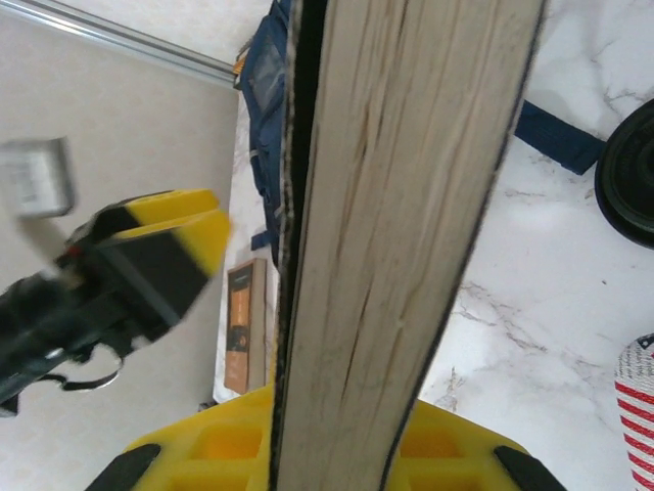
How much deeper does pixel [231, 291] sit in the image than pixel [46, 286] in cm? A rough figure will do. 49 centimeters
How much deeper does pixel [243, 204] sit in the image than pixel [522, 400] in cm? A rough figure will do. 49 centimeters
How much deeper does pixel [110, 209] sit in the image than pixel [638, 74] in cm? A rough figure will do. 4 centimeters
What distance separates pixel [141, 299] from the camera in cm? A rough figure will do. 22 centimeters
